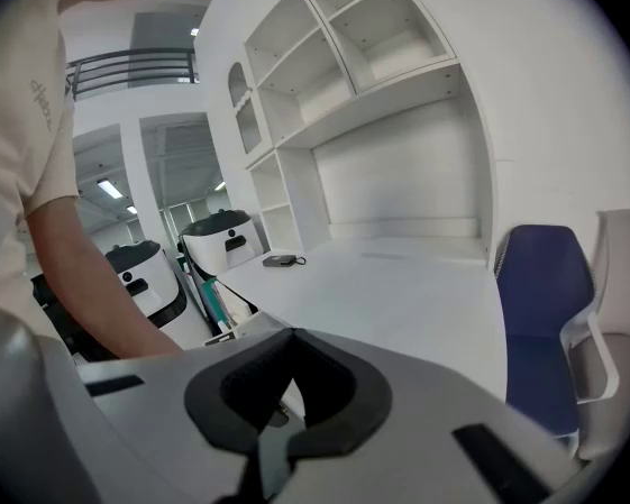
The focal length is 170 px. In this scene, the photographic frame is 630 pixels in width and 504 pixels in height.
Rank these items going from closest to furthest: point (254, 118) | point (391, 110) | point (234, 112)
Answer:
point (391, 110)
point (254, 118)
point (234, 112)

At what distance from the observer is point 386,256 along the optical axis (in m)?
0.579

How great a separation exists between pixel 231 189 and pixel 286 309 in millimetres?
1631

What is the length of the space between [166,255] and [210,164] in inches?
125.86

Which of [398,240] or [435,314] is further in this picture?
[398,240]

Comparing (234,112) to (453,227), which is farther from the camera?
(234,112)

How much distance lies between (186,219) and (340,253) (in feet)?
20.545

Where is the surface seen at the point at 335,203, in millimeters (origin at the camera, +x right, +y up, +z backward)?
(108, 253, -872)

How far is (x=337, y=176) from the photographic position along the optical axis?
0.802 meters

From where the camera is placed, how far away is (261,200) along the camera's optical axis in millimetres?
911

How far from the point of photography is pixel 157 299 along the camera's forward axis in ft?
2.355

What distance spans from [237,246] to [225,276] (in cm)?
41.0

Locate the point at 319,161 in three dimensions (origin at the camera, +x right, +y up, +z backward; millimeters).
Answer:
(30, 475, -826)

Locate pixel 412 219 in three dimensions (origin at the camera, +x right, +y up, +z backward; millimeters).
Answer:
(400, 130, -648)

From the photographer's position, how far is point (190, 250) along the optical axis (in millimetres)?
1029

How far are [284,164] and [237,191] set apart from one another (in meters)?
1.062

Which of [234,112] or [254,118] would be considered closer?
[254,118]

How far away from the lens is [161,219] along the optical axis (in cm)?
123.7

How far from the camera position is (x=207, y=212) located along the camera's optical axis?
17.497ft

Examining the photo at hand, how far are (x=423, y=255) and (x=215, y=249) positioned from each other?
1.130m

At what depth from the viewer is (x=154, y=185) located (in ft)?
9.537

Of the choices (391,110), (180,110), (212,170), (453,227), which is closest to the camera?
(391,110)

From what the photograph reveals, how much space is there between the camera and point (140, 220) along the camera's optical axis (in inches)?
43.05
